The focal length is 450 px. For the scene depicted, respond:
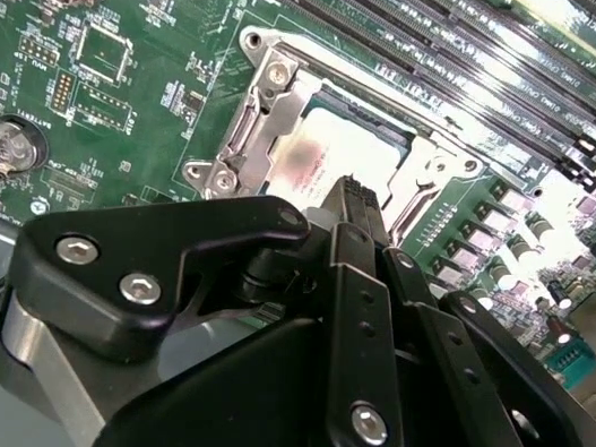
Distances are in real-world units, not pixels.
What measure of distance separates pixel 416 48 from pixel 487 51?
2.5 cm

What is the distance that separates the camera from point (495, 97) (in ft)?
0.522

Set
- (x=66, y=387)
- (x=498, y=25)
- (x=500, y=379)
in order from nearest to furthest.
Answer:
(x=66, y=387) → (x=500, y=379) → (x=498, y=25)

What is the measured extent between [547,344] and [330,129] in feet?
0.521

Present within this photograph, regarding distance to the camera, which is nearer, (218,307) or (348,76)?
(218,307)

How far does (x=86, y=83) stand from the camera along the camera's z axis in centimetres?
16.7

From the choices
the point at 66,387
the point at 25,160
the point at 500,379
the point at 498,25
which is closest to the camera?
the point at 66,387

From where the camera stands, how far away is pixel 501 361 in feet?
0.337

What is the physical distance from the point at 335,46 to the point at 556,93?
0.264ft

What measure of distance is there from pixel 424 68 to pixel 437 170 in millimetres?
38

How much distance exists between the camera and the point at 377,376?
73mm

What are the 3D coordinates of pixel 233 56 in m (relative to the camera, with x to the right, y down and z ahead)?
(-0.023, -0.059, 0.160)

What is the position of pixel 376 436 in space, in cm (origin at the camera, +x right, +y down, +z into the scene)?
(1.1, 3.0, 6.2)

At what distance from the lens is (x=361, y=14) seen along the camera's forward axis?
5.86 inches

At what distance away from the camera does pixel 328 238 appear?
0.399ft

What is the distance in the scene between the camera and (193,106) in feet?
0.556

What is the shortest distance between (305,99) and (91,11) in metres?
0.079

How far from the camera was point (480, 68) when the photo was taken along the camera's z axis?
155mm

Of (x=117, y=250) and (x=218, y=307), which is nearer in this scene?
(x=117, y=250)

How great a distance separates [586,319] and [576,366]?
0.104 feet

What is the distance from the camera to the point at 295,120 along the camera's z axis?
0.532ft

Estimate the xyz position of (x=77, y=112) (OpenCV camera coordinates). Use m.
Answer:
(-0.084, -0.042, 0.173)
